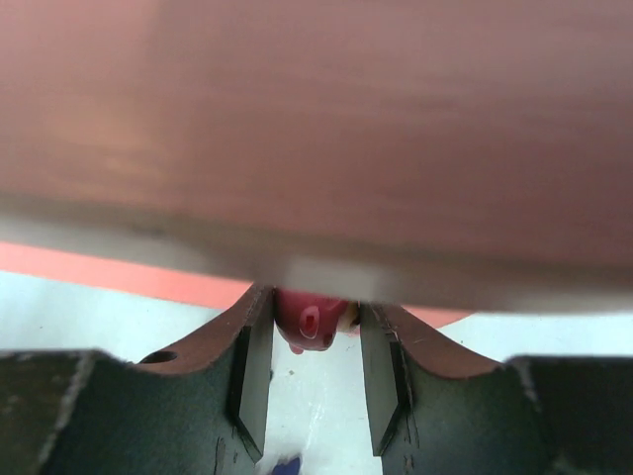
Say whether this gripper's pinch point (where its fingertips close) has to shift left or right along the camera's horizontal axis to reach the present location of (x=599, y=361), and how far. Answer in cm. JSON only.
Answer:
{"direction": "right", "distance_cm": 2.6}

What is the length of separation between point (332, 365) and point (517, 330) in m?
0.17

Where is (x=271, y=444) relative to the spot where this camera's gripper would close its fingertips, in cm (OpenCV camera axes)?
(-4.3, 16.6, 19.4)

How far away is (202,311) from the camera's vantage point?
1.231 ft

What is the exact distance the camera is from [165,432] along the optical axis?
51 mm

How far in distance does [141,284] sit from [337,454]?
23.5 cm

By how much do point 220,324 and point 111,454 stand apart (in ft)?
0.19

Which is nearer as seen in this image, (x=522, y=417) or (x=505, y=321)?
(x=522, y=417)

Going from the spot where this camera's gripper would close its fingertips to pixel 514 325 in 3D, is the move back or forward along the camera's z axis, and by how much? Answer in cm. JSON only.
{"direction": "forward", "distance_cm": 20.3}

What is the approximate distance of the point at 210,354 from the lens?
0.08 metres

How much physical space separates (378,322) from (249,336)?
0.03m

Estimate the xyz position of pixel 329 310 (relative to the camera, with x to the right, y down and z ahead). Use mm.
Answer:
(3, 25, 140)

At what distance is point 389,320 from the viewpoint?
0.331 ft

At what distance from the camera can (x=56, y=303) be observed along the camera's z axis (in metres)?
0.39

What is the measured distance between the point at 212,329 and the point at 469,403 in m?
0.07

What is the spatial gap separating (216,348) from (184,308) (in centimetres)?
32.1

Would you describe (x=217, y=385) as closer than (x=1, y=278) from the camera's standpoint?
Yes

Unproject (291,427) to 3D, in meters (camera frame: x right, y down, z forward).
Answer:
(-0.027, 0.167, 0.345)

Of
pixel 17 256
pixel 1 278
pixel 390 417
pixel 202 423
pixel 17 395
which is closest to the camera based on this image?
pixel 17 395

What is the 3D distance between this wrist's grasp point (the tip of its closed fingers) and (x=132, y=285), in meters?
0.28

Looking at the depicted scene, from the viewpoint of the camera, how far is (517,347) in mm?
348

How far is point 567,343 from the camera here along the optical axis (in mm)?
345

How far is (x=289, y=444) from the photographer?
0.34 meters

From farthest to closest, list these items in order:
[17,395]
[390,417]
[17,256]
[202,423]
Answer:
1. [17,256]
2. [390,417]
3. [202,423]
4. [17,395]

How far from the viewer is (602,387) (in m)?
0.03

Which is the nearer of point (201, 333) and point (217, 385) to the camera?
point (217, 385)

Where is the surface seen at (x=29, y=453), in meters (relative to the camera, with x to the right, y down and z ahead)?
(-0.022, 0.016, 0.029)
